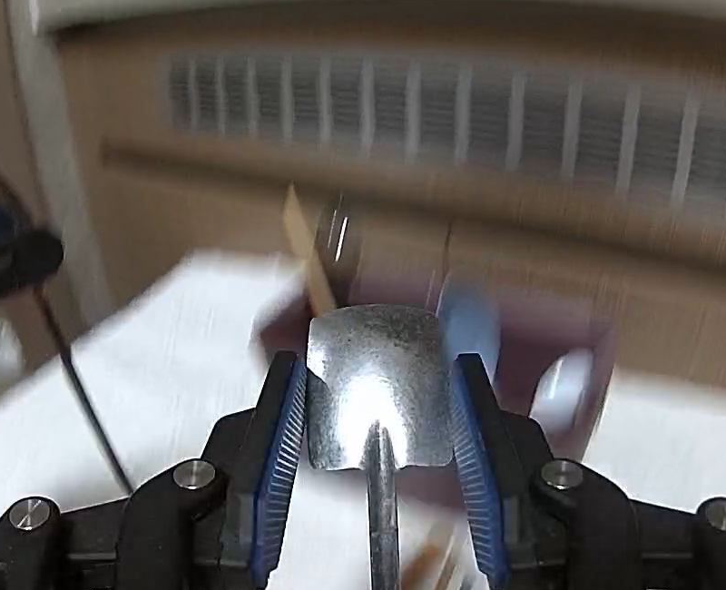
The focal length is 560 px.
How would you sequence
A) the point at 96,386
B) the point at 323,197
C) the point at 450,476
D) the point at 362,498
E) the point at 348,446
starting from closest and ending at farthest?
the point at 348,446 → the point at 450,476 → the point at 362,498 → the point at 96,386 → the point at 323,197

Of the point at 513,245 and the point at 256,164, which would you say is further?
the point at 256,164

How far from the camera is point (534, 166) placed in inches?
13.90

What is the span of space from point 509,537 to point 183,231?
1.866 ft

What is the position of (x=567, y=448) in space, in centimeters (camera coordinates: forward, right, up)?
(24.5, 9.5, -7.5)

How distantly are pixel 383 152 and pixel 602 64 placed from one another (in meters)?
0.175

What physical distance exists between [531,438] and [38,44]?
68.9 cm

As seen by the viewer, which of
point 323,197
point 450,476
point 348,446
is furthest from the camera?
point 323,197

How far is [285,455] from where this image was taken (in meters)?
0.100

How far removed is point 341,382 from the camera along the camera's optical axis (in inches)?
5.04

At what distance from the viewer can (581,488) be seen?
0.080 meters

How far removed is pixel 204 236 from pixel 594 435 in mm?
426

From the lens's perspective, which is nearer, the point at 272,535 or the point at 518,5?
the point at 272,535

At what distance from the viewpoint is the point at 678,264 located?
34.0cm

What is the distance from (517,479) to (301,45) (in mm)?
389

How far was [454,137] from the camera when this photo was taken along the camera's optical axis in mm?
373

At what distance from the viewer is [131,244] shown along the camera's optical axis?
66.3 cm

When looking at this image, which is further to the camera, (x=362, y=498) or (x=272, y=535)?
(x=362, y=498)

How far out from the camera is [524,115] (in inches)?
13.35

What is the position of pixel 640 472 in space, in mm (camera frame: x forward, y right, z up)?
(316, 175, -119)

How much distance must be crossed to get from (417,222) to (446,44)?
0.470ft

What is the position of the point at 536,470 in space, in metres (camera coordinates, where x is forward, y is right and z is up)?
(0.087, 0.028, -0.030)

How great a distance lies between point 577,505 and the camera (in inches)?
3.01
